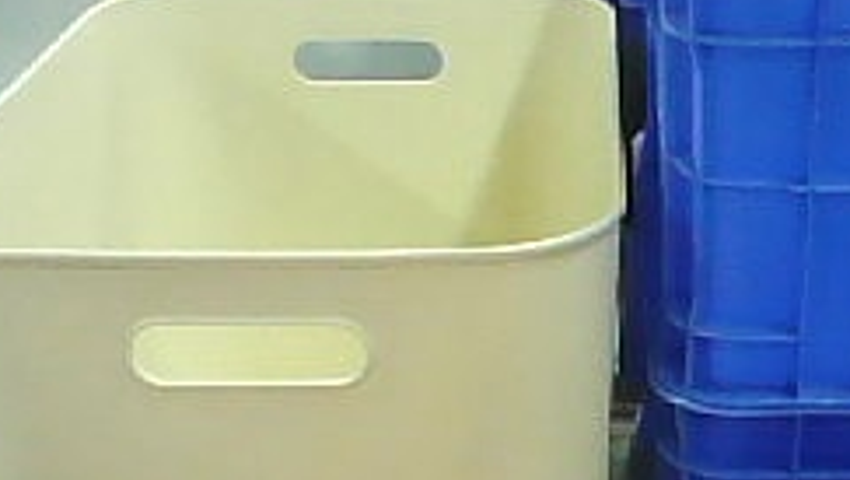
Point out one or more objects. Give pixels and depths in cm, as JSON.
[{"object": "cream plastic bin", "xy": [274, 348], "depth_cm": 94.6}]
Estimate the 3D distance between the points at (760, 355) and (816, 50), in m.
0.110
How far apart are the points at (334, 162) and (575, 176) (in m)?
0.127
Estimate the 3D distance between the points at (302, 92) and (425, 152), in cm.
7.0
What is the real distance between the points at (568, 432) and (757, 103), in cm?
13.1
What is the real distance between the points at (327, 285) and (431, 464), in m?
0.075
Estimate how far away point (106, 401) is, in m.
0.576
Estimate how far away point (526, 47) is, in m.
0.884
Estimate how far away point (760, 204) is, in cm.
58.0
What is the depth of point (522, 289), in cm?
56.4
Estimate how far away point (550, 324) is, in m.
0.576
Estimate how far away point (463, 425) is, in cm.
58.6
